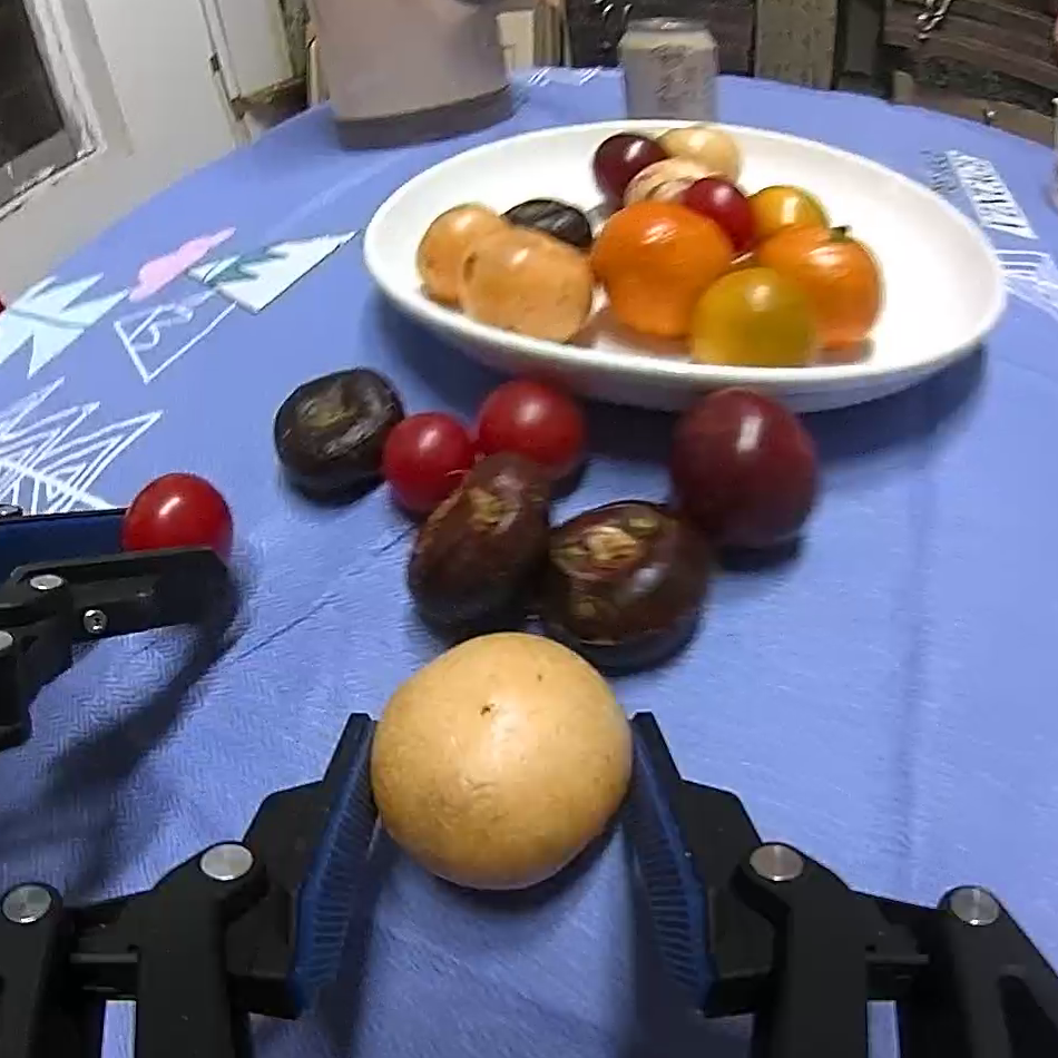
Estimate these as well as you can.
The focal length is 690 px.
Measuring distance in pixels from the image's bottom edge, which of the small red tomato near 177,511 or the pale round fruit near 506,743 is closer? the pale round fruit
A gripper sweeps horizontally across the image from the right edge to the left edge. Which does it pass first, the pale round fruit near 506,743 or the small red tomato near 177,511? the pale round fruit
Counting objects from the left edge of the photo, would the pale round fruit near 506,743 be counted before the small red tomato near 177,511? no
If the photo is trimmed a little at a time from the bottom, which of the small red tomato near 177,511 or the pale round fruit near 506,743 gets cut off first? the pale round fruit
